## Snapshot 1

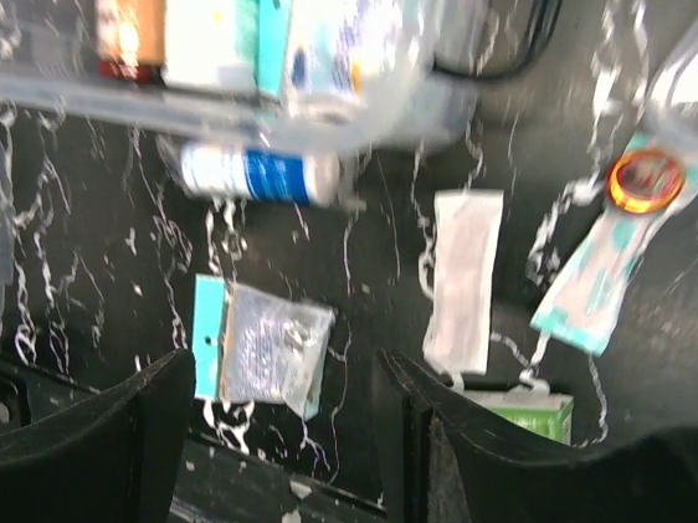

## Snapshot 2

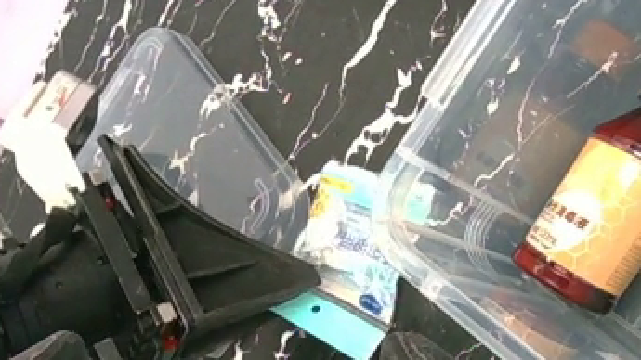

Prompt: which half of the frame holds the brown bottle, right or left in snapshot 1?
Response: Left.

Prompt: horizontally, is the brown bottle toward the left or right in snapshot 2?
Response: Right.

